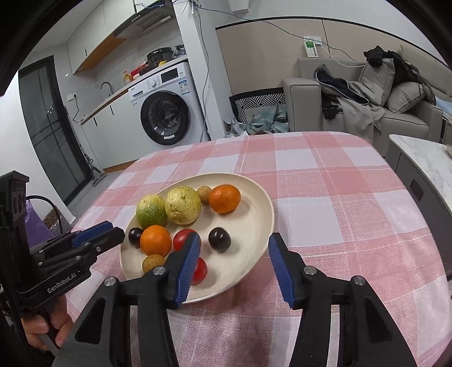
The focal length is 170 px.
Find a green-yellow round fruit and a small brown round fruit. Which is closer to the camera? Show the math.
Green-yellow round fruit: pixel (182, 203), depth ≈ 19.6 cm
Small brown round fruit: pixel (154, 260), depth ≈ 15.5 cm
Depths: 15.5 < 19.6
Answer: small brown round fruit
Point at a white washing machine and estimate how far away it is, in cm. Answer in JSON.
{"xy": [165, 98], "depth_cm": 111.0}
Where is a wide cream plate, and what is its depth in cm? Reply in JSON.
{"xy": [248, 224], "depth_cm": 20.0}
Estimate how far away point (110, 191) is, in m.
0.390
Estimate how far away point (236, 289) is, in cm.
14.5
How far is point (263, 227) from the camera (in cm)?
18.3
